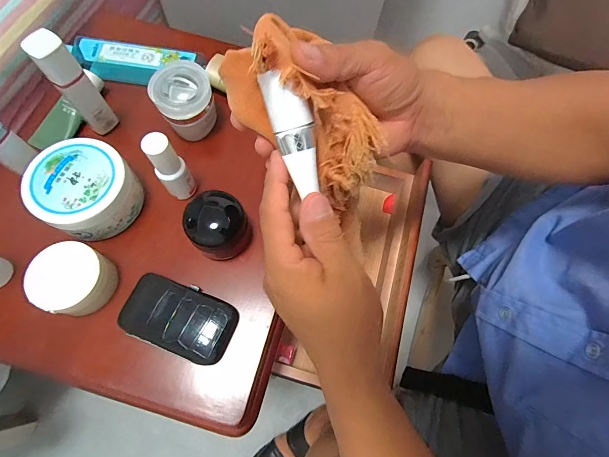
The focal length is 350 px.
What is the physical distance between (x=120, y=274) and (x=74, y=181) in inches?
4.08

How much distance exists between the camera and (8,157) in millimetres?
350

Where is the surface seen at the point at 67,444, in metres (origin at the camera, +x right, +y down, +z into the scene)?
(-0.502, 0.459, 0.732)

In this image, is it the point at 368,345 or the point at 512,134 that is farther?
the point at 512,134

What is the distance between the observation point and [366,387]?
227mm

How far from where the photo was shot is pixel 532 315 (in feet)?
1.007

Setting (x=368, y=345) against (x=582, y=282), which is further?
(x=582, y=282)

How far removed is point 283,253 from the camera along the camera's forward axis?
22.7 cm

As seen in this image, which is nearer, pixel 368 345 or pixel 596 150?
pixel 368 345

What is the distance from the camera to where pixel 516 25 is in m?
0.704

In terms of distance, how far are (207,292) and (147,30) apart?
1.275ft

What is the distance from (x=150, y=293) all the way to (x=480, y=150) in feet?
1.090

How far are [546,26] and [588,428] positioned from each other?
78.2 cm

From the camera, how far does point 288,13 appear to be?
0.703 metres

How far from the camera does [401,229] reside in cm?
52.5

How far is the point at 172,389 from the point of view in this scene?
13.04 inches

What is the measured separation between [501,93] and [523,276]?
17.7 centimetres

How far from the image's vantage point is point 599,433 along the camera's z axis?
0.224 metres

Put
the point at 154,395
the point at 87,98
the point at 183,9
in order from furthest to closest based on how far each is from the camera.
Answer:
the point at 183,9 > the point at 87,98 > the point at 154,395

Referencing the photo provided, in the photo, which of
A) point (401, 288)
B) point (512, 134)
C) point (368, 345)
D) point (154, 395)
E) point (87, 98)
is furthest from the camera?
point (401, 288)

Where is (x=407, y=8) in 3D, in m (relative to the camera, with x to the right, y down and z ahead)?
(0.483, -1.034, 1.620)

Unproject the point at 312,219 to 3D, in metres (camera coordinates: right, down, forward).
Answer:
(0.005, -0.006, 0.225)

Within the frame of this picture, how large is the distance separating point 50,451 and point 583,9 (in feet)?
4.741
